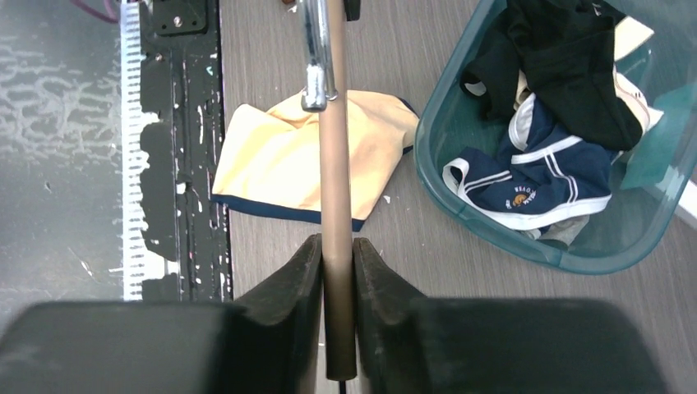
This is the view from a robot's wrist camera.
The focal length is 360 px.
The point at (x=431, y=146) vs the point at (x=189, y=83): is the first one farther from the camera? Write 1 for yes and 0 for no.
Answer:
0
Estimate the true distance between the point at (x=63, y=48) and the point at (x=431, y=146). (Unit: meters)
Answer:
0.493
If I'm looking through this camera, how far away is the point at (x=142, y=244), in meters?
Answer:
0.426
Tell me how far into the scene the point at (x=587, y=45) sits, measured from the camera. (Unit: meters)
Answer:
0.338
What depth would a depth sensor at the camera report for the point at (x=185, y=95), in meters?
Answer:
0.451
